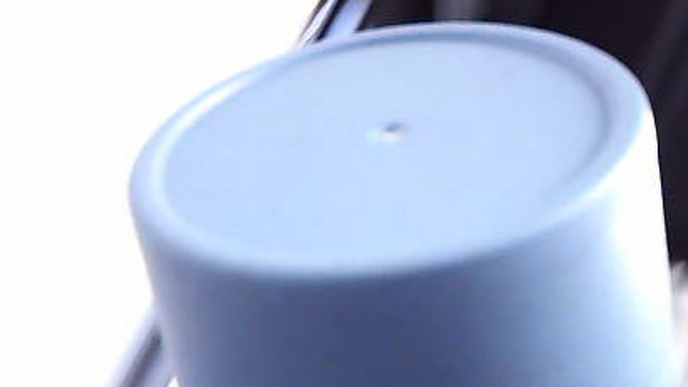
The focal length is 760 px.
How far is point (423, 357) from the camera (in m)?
0.07
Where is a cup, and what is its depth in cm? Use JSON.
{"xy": [402, 239], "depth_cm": 7.4}
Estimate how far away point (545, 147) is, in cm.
8.2
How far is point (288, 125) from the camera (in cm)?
8.9
